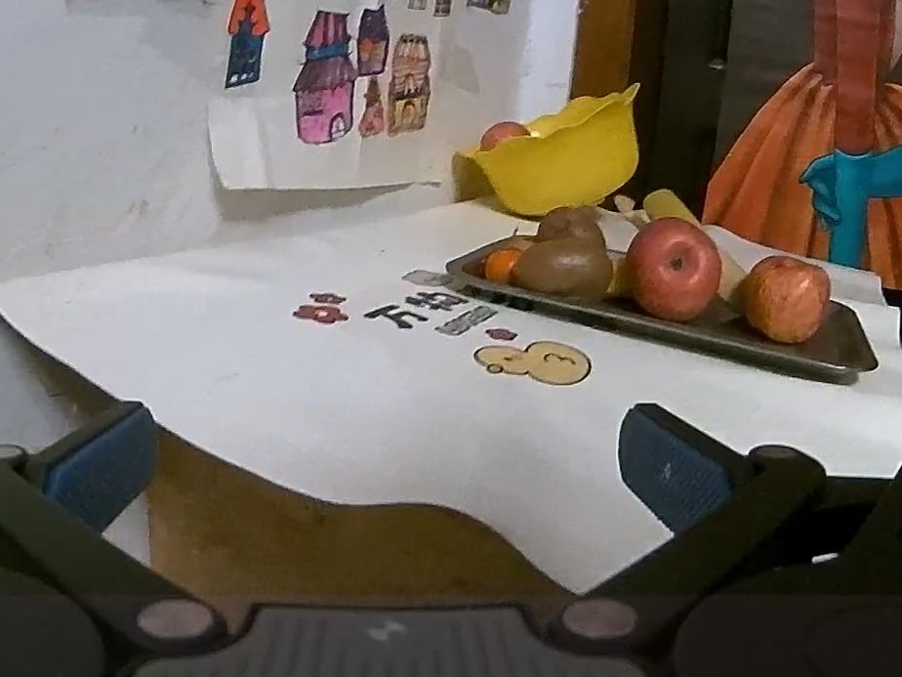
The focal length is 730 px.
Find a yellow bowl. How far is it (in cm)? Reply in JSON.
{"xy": [574, 157], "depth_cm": 73.2}
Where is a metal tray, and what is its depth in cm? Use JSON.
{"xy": [840, 359], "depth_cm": 40.5}
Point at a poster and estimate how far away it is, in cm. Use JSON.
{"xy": [872, 86], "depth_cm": 98.3}
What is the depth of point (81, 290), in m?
0.382
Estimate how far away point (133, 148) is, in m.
0.446
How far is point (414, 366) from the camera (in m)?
0.359
